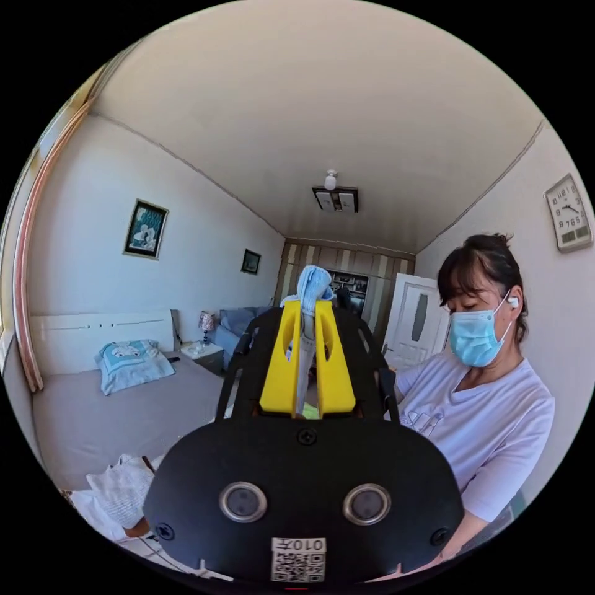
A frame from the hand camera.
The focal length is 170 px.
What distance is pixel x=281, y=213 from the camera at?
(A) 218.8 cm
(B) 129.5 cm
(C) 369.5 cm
C
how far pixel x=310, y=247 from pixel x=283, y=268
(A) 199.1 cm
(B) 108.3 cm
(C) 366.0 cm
B
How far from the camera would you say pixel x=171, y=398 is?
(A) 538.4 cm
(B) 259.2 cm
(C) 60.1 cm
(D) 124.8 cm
D
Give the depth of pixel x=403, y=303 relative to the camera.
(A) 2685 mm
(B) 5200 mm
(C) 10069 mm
A
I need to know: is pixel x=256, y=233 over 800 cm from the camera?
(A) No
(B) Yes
A
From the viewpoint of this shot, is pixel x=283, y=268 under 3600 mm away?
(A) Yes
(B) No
B
